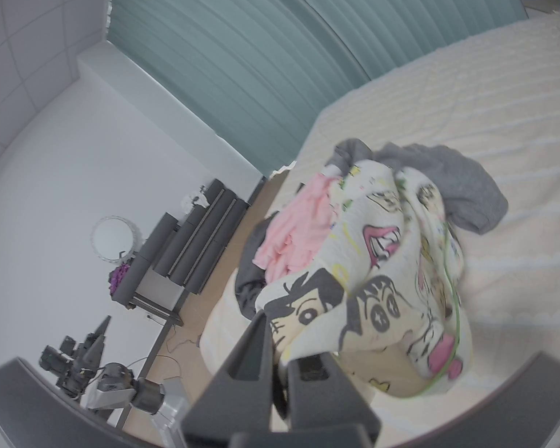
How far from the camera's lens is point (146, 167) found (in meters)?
1.817

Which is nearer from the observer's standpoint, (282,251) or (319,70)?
(282,251)

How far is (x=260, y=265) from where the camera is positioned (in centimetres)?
43.3

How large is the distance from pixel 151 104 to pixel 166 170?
30.50 inches

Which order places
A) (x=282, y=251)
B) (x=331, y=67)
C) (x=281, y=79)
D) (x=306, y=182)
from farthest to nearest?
(x=281, y=79) > (x=331, y=67) > (x=306, y=182) > (x=282, y=251)

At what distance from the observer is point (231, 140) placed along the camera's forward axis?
207.3 cm

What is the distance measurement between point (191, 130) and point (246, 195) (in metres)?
1.015

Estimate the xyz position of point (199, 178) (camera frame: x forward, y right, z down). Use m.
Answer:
(2.147, -0.982, -0.546)

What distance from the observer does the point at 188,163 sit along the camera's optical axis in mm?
1973

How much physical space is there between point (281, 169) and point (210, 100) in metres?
1.136

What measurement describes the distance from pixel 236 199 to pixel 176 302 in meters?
1.412

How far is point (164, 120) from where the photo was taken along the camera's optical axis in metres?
1.657

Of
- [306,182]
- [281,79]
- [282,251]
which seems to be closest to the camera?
[282,251]

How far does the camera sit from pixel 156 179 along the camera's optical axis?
189.4 cm

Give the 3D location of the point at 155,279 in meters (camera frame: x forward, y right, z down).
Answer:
(1.789, -1.354, 0.631)

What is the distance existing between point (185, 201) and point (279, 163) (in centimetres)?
117.3

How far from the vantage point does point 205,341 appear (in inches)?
20.85

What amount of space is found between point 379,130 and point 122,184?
2349 millimetres

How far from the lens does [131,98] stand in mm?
1403

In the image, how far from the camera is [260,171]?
2.408 m

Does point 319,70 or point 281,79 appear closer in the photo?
point 319,70

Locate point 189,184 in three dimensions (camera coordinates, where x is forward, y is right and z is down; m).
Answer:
(2.129, -1.113, -0.478)
